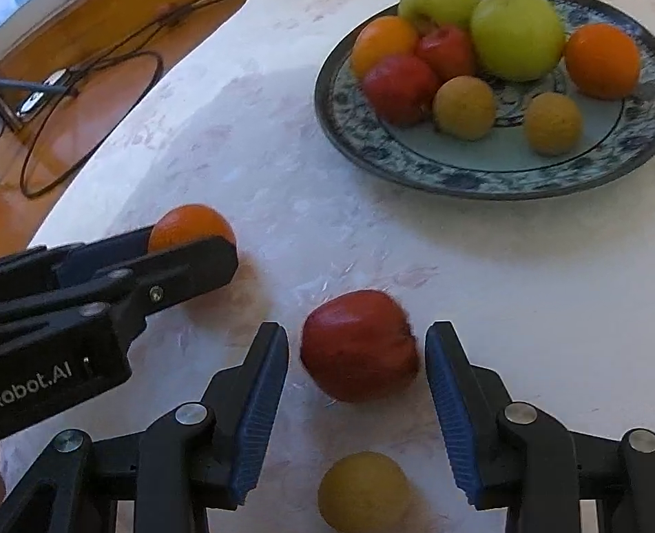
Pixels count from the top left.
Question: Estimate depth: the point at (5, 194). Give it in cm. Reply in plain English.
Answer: The z-distance from the camera to the point at (5, 194) is 36.1 cm.

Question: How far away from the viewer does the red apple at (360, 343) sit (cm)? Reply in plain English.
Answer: Relative to the camera, the red apple at (360, 343) sits at a depth of 11.2 cm.

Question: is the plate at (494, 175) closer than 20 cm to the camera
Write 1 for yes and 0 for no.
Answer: 1

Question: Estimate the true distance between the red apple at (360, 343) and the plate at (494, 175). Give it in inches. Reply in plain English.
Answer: The actual distance between the red apple at (360, 343) and the plate at (494, 175) is close to 3.4 in.

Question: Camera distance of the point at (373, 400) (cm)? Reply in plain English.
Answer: The camera sees the point at (373, 400) at a depth of 12.0 cm.

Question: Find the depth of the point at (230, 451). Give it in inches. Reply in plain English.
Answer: From the lens, the point at (230, 451) is about 3.0 in away.

